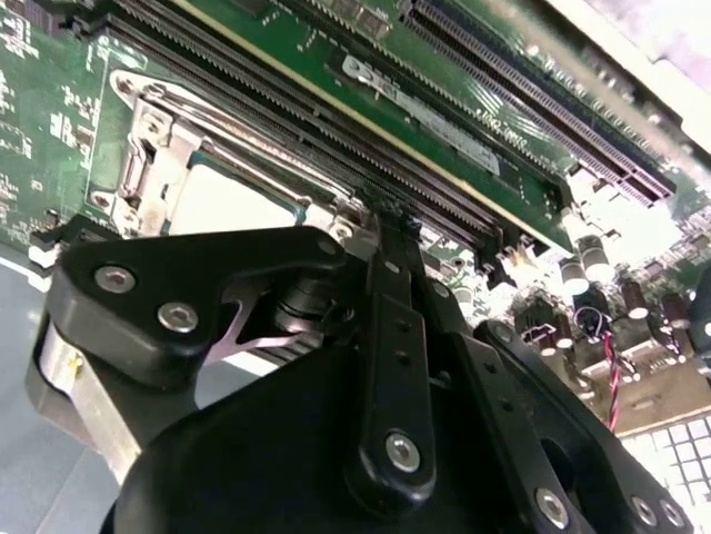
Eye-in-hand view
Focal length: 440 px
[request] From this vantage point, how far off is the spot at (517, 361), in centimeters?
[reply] Close to 10.8 centimeters.
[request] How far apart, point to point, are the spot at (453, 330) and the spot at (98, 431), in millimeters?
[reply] approx 75 millimeters
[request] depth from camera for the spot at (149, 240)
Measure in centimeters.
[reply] The depth is 8.4 centimeters.
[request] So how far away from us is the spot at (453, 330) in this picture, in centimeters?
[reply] Somewhere near 10.6 centimeters.
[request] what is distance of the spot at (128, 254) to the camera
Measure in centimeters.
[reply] 7.9 centimeters or so.
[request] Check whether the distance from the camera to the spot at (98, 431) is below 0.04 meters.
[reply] No.
